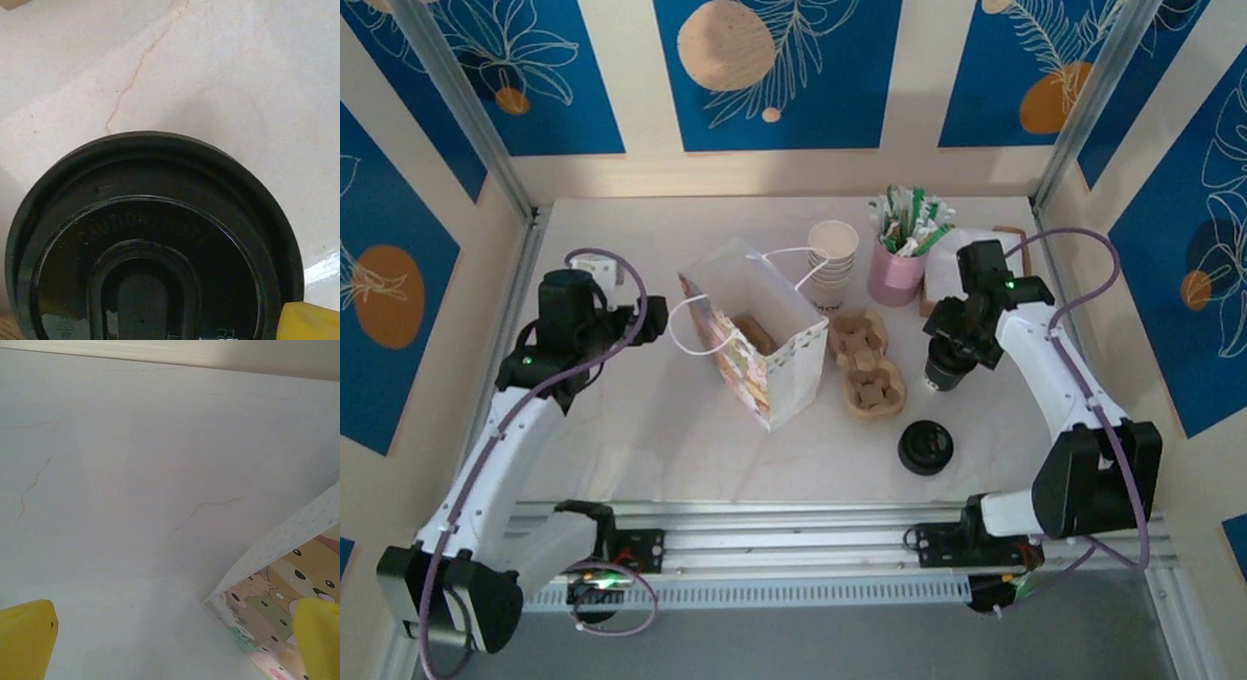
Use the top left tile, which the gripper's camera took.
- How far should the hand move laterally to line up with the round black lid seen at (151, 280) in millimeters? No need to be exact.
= 5 to the right
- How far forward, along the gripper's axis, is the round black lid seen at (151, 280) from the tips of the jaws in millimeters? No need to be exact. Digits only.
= 7
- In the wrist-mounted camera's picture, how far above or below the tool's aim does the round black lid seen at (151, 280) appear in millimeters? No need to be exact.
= 7 up
